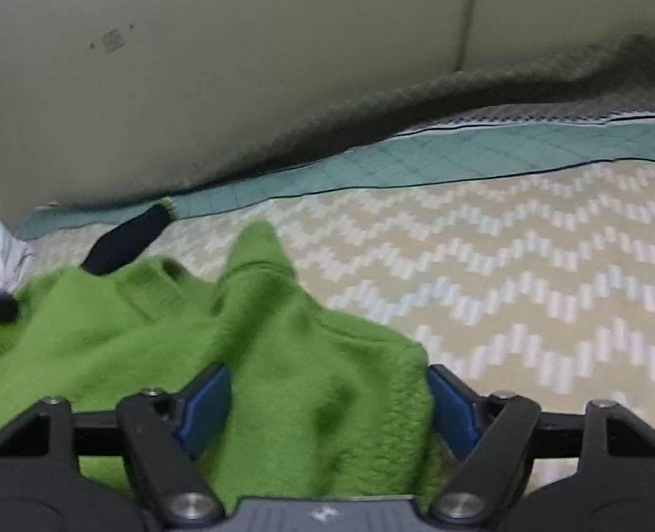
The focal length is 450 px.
### The spot at pixel column 514, row 105 — depth? Tell me briefly.
About 462 millimetres from the camera.

### Please tell me the depth of the spot at pixel column 231, row 13 as seen from the camera. Answer in a sentence.
It's about 538 millimetres away.

### Along the optical axis, what's the offset from the spot at pixel column 570, row 186 to the spot at pixel column 42, row 185? Tell me briefly.
557 millimetres farther.

### The spot at pixel column 109, row 189 farther than the spot at pixel column 379, row 64 by? Answer in a sentence.
My estimate is 299 millimetres.

